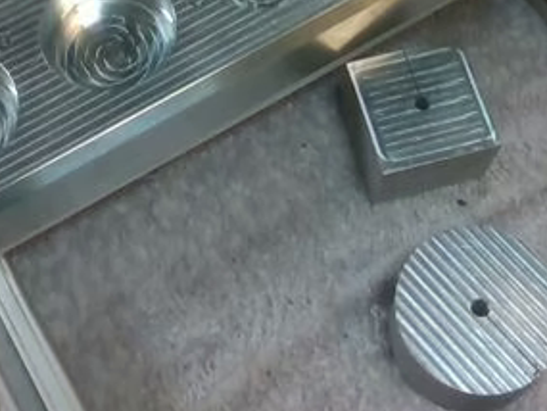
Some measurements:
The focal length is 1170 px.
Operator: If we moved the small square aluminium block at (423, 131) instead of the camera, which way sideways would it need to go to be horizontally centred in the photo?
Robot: left
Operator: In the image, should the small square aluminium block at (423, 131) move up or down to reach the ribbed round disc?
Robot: down
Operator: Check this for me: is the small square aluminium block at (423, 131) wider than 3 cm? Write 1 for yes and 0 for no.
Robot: 1
